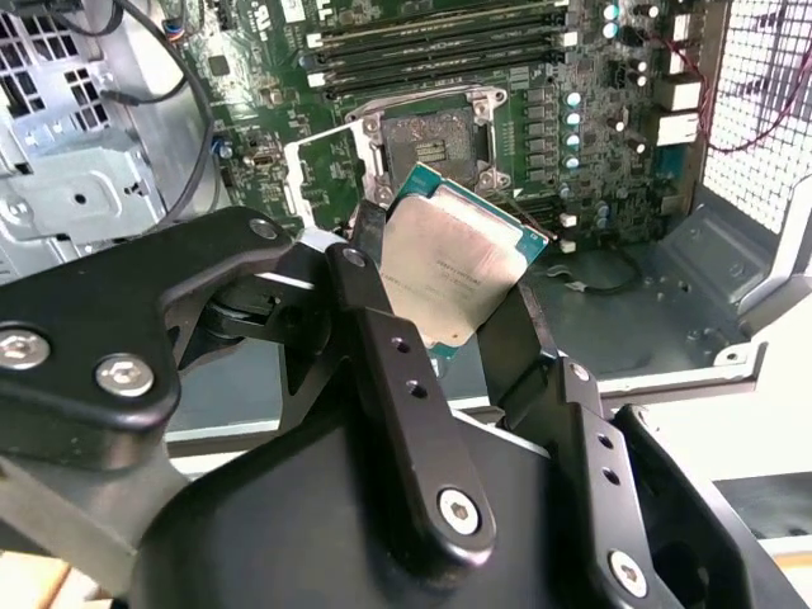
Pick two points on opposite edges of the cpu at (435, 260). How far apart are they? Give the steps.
Physical span ~ 4.2 cm
Endpoints: (383, 229), (501, 301)
Span in the image = sqrt((501 - 383)**2 + (301 - 229)**2) = 138 px
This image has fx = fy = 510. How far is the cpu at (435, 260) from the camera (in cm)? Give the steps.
Distance = focal length * physical span / span in the image = 510 * 4.2 / 138 = 15.5 cm
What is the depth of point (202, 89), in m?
0.309
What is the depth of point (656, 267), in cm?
32.3
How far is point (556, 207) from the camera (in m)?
0.352
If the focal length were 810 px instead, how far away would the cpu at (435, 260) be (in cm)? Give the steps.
Distance = focal length * physical span / span in the image = 810 * 4.2 / 138 = 24.7 cm
